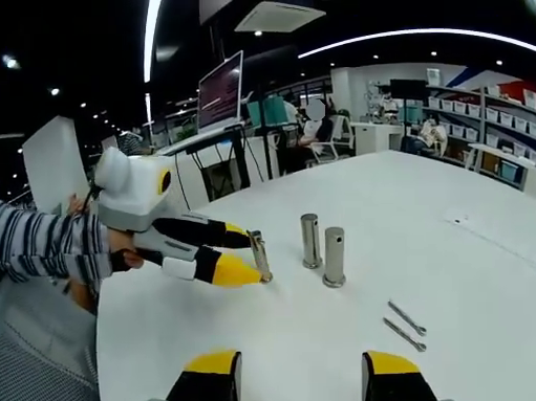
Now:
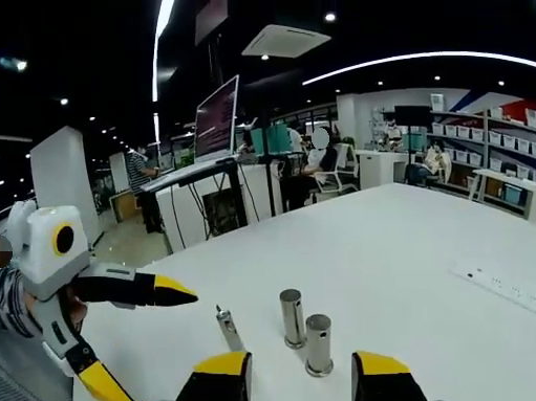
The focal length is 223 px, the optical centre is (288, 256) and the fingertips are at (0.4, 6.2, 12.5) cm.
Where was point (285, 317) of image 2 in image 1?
[305, 243]
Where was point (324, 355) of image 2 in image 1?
[339, 266]
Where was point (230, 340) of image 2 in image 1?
[257, 258]
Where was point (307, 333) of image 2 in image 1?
[323, 250]
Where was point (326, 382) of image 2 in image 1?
[341, 293]
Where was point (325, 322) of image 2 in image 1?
[340, 232]
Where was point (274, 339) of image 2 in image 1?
[293, 264]
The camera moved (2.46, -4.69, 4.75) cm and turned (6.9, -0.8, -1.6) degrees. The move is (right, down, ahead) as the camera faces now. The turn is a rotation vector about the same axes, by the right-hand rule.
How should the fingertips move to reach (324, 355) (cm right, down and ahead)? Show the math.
Same point in image 1: (339, 266)
Lens distortion: too large to triangulate
Estimated depth ≈ 17.2 cm
Right of the camera ≈ 3.0 cm
Down from the camera ≈ 8.3 cm
Offset = (right, down, depth) - fingertips = (3.0, 8.3, 17.2) - (0.4, 6.2, 12.5) = (2.6, 2.1, 4.7) cm
If I closed now, would that point be between the fingertips? no
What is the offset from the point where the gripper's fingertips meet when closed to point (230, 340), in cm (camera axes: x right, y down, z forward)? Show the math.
Same point in image 1: (257, 258)
Lens distortion: too large to triangulate
Estimated depth ≈ 19.1 cm
Right of the camera ≈ -5.4 cm
Down from the camera ≈ 7.8 cm
Offset = (right, down, depth) - fingertips = (-5.4, 7.8, 19.1) - (0.4, 6.2, 12.5) = (-5.8, 1.6, 6.6) cm
If I closed now, would that point be between the fingertips? no
